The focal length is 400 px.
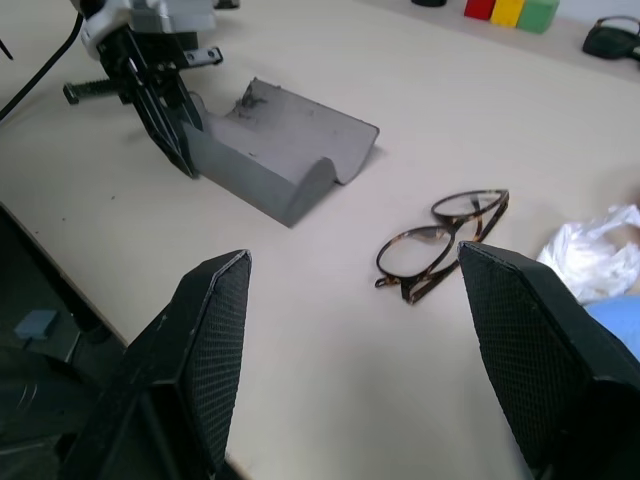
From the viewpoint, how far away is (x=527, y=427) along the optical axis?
0.230 ft

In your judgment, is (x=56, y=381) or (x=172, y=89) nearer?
(x=172, y=89)

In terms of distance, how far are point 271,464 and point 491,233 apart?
0.707 ft

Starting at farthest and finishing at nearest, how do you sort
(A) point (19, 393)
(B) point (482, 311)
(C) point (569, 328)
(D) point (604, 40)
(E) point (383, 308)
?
(D) point (604, 40), (A) point (19, 393), (E) point (383, 308), (B) point (482, 311), (C) point (569, 328)

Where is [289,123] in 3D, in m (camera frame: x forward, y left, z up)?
(0.360, 0.023, 0.102)

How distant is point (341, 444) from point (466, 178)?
239mm

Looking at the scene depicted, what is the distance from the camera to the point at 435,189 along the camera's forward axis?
1.062 feet

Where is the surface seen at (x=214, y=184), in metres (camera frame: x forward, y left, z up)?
(0.315, 0.080, 0.041)

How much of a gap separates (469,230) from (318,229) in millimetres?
112

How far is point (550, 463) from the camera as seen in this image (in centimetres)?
6.4

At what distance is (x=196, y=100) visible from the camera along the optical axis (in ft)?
1.117

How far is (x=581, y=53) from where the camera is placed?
1.831 feet

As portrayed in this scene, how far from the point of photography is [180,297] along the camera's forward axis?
0.072 meters

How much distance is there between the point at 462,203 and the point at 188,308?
0.929ft

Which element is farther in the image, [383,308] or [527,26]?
[527,26]

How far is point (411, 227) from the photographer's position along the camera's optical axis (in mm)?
292

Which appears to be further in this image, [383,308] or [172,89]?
[172,89]

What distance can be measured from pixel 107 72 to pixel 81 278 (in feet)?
0.540

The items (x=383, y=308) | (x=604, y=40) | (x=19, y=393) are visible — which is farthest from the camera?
(x=604, y=40)

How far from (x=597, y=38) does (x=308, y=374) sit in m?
0.623

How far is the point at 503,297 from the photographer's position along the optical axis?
0.079 m

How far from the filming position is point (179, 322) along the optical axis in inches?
2.60

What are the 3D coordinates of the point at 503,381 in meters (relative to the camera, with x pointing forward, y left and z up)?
(0.079, -0.038, -0.029)
